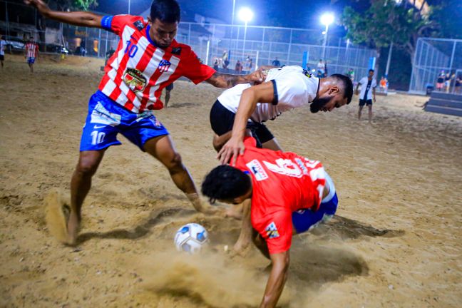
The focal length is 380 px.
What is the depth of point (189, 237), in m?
3.422
